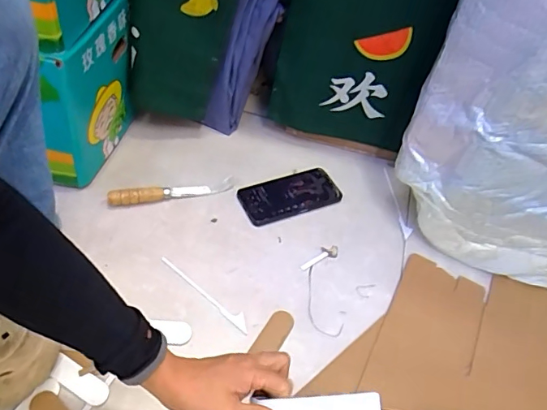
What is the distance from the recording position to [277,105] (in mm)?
832

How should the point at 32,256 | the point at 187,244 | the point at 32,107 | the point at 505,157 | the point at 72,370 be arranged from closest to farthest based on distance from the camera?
the point at 32,256 → the point at 32,107 → the point at 72,370 → the point at 505,157 → the point at 187,244

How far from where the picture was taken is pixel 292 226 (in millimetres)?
728

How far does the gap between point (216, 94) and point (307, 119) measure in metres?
0.169

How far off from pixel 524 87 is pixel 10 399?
657 mm

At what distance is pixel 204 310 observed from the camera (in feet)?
2.013

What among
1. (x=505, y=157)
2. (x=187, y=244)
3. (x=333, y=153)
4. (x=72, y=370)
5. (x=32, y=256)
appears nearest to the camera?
(x=32, y=256)

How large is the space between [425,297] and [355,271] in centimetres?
10.1

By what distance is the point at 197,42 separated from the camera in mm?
727

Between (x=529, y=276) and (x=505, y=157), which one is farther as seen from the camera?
(x=529, y=276)

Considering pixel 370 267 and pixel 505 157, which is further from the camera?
pixel 370 267

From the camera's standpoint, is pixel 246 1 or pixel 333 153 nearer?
pixel 246 1

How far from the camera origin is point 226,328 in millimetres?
603

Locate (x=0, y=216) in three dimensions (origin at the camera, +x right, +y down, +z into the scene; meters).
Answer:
(-0.194, 0.008, 0.311)

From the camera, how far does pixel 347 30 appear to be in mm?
700

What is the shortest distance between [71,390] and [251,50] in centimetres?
56.9

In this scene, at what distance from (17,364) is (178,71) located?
494mm

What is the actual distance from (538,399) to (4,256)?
62.7 centimetres

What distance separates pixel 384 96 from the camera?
2.514ft

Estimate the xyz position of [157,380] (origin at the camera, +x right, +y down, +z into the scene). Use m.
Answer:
(-0.098, 0.147, 0.388)

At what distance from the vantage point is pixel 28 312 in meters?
0.342

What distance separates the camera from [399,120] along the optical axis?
2.586ft

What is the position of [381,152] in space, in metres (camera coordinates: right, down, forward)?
(0.192, -0.096, 0.846)
